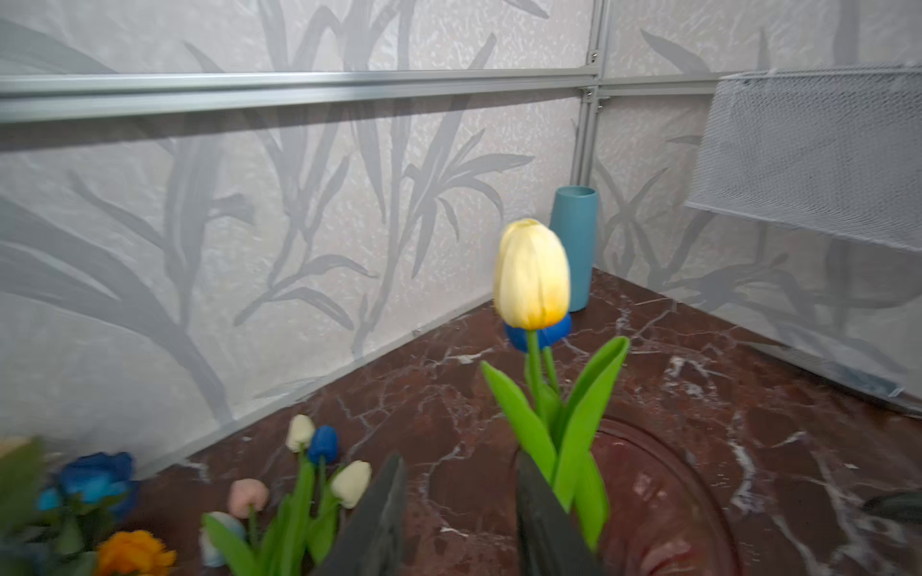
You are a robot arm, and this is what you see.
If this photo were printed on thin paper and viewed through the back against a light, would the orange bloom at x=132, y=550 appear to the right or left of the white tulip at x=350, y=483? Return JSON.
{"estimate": "right"}
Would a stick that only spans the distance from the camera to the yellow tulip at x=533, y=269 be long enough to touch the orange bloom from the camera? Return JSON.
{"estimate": "no"}
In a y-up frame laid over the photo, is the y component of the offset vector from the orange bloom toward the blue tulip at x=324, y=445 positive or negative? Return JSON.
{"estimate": "positive"}
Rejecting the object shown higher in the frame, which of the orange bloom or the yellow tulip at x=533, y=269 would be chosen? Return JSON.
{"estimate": "the orange bloom"}
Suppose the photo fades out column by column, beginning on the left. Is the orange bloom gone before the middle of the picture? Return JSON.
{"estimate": "yes"}
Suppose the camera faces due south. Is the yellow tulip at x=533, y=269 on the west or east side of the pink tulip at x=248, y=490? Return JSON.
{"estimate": "west"}
